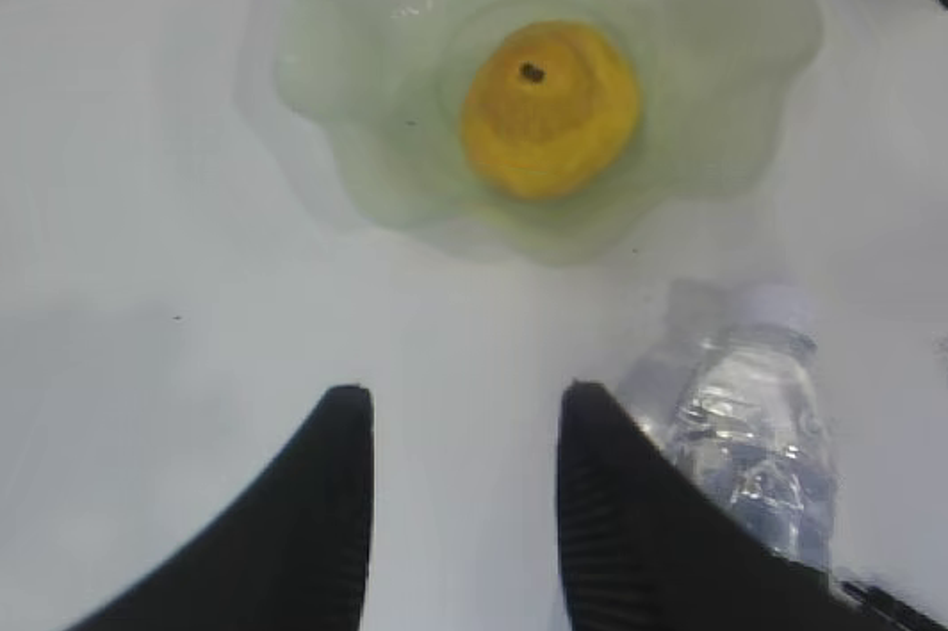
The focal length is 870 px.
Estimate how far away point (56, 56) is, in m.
0.43
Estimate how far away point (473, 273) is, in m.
0.37
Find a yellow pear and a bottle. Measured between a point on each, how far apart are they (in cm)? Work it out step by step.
Yellow pear: pixel (551, 107), depth: about 31.6 cm
Bottle: pixel (745, 441), depth: about 29.3 cm
Offset in the image plane: about 13.0 cm
Depth offset = 31.6 - 29.3 = 2.3 cm
Straight-line distance = sqrt(offset in the image plane^2 + depth offset^2) = sqrt(13.0^2 + 2.3^2) = 13.2 cm
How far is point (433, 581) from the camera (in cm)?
32.7
